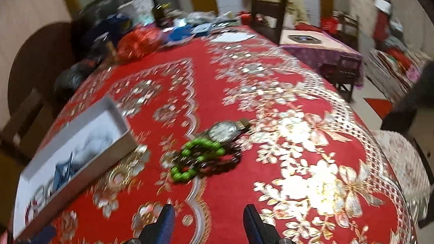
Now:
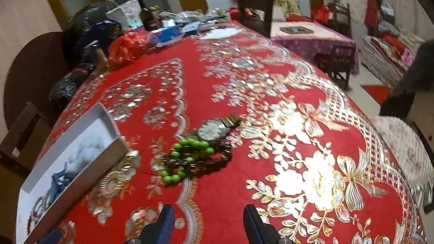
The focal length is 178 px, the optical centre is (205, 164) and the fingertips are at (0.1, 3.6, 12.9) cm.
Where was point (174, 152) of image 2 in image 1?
[186, 150]
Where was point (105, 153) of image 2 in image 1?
[114, 147]
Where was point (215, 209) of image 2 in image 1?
[223, 208]
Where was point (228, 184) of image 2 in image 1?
[237, 185]
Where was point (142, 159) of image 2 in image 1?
[151, 155]
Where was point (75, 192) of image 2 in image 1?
[80, 183]
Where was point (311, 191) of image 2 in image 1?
[314, 196]
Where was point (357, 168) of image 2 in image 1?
[358, 178]
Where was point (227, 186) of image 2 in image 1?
[236, 187]
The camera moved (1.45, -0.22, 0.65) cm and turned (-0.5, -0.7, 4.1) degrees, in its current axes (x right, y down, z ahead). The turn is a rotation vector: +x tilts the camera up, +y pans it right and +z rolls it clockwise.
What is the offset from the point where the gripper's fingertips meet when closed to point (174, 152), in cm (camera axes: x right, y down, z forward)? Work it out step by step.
Same point in image 1: (186, 150)
Lens distortion: small
Corrected for the turn = (186, 150) rotated by (0.5, 0.7, -4.1) degrees = (187, 150)
Disparity in x = 187 - 174 = 13 px
Pixels from centre = 187 - 205 = -18 px
Depth = (focal length * move right - pixels from centre * move ahead) / disparity = (178 * 1.45 - (-18) * 0.65) / 13 = (258.1 - (-11.7)) / 13 = 269.8 / 13 = 20.8 cm
Right of the camera = (x - centre x) * depth / focal length = (174 - 205) * 20.8 / 178 = -3.6 cm
Down from the camera = (y - centre y) * depth / focal length = (152 - 164) * 20.8 / 178 = -1.4 cm
Offset = (right, down, depth) - fingertips = (-3.6, -1.4, 20.8) - (0.1, 3.6, 12.9) = (-3.7, -5.0, 7.9) cm
Would closing now pinch that exact spot? no
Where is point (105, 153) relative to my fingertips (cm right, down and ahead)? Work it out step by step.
Same point in image 1: (114, 147)
Lens distortion: too large to triangulate
Depth ≈ 23.0 cm
Right of the camera ≈ -14.6 cm
Down from the camera ≈ -1.6 cm
Offset = (right, down, depth) - fingertips = (-14.6, -1.6, 23.0) - (0.1, 3.6, 12.9) = (-14.7, -5.2, 10.1) cm
Would closing now pinch that exact spot? no
